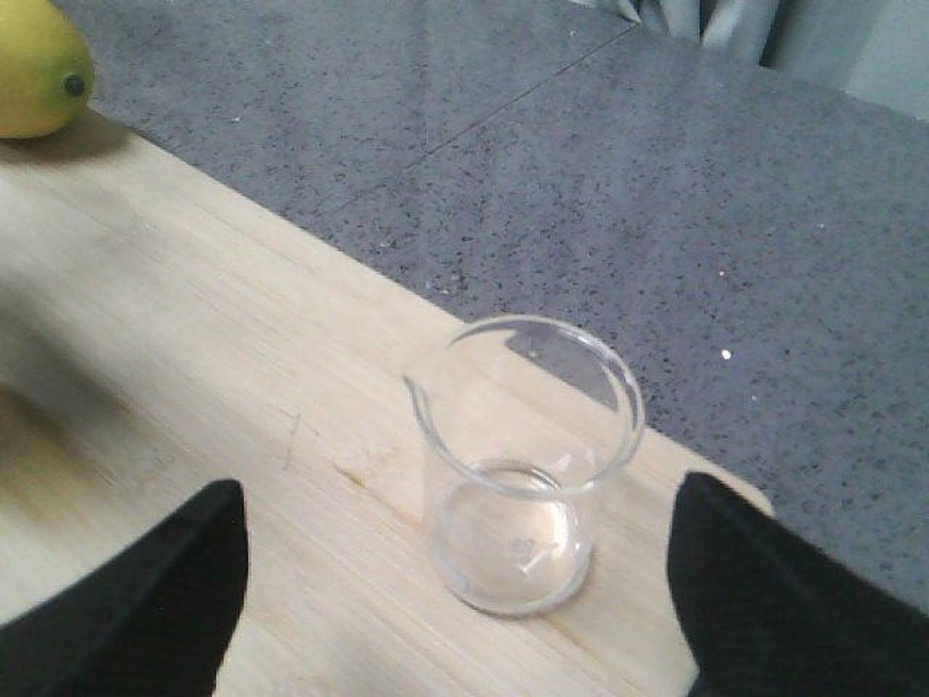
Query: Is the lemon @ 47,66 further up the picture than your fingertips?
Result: yes
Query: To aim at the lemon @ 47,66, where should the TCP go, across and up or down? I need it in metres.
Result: left: 0.164 m / up: 0.070 m
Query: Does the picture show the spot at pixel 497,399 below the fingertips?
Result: no
